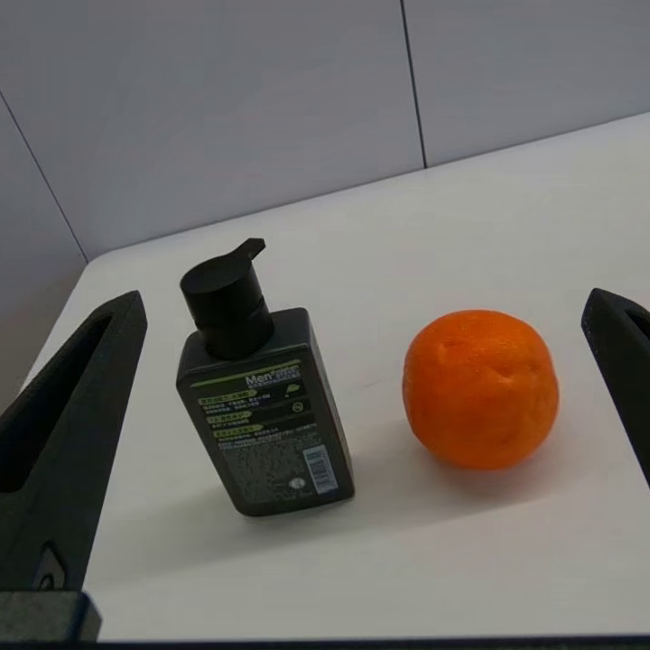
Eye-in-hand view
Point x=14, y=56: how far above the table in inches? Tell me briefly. Relative to the table, the height of point x=14, y=56 is 8.4 in.
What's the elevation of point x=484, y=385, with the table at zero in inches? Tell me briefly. Measured up from the table, point x=484, y=385 is at 2.5 in.
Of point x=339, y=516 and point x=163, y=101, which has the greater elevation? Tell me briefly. The one that's higher is point x=163, y=101.
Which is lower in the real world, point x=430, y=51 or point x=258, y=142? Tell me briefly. The one that's lower is point x=258, y=142.
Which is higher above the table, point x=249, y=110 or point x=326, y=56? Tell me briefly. The one that's higher is point x=326, y=56.
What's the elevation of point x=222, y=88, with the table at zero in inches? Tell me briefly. Measured up from the table, point x=222, y=88 is at 5.4 in.
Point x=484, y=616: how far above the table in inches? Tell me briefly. Measured up from the table, point x=484, y=616 is at 0.0 in.
